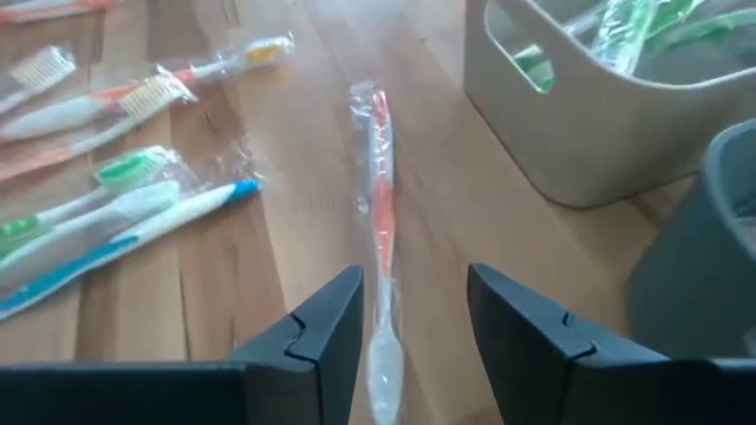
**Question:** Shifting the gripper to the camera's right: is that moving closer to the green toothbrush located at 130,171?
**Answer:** No.

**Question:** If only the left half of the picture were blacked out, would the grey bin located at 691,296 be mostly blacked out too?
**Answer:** No.

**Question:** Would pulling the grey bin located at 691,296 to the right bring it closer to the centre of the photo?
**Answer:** No.

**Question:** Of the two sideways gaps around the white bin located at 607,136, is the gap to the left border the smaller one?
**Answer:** No.

